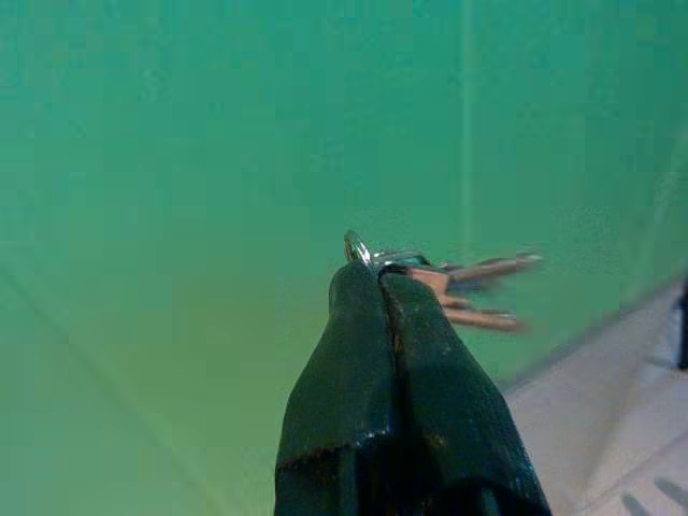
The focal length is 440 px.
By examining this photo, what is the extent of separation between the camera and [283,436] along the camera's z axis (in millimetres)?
61

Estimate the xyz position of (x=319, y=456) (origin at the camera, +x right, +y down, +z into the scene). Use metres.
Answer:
(-0.003, 0.026, 0.057)

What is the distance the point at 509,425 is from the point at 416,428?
0.01 meters

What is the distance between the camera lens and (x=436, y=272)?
0.456 feet

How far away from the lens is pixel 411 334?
0.07 m

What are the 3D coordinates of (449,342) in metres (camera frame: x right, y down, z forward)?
(0.016, 0.013, 0.067)

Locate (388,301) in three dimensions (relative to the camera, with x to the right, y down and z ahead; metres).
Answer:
(0.008, 0.008, 0.079)

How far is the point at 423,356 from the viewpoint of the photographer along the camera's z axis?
0.07 metres

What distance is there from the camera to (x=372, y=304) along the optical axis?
7.5 centimetres

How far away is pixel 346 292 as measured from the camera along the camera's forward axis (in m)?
0.08

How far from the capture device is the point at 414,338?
0.07 metres

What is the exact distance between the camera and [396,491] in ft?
0.19

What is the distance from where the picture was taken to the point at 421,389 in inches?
2.38
